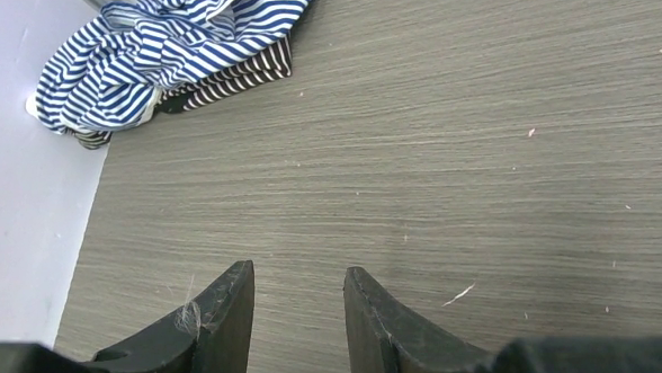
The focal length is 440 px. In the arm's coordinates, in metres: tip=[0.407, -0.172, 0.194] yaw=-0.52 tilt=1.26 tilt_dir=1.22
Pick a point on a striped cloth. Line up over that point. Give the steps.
Striped cloth: at (215, 6)
Going straight down, the gripper lands at: (418, 323)
Gap right in the image ≈ -0.147 m
Gap up in the image ≈ 0.282 m
Image right, in the arm's axes = (cos(yaw), sin(yaw)) = (cos(-0.52), sin(-0.52)) = (0.868, -0.497)
Image up, in the arm's axes = (-sin(yaw), cos(yaw)) = (0.497, 0.868)
Move = gap right × image right + gap up × image up = -0.147 × (0.868, -0.497) + 0.282 × (0.497, 0.868) = (0.013, 0.318) m
New position = tip + move = (0.407, -0.172) + (0.013, 0.318) = (0.420, 0.146) m
Distance to move = √(0.013² + 0.318²) = 0.318 m
Lined up before moving (within 0.02 m)? 0.318 ≥ 0.02, so no
